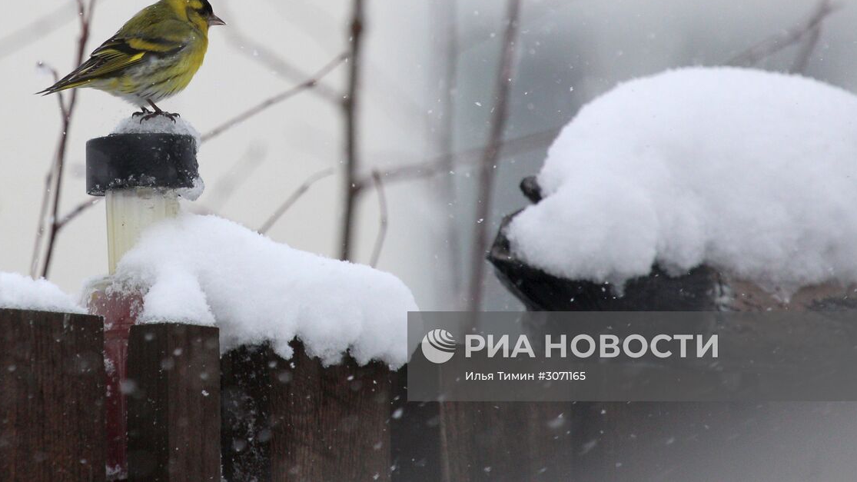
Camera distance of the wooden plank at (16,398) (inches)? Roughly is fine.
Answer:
31 in or so.
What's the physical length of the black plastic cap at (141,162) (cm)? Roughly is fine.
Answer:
That's around 7 cm.
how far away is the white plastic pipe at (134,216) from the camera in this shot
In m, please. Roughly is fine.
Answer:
I'd estimate 0.93 m.
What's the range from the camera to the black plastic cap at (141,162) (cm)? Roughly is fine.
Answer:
90 cm.
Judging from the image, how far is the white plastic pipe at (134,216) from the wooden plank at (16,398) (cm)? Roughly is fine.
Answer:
Estimated: 17 cm.
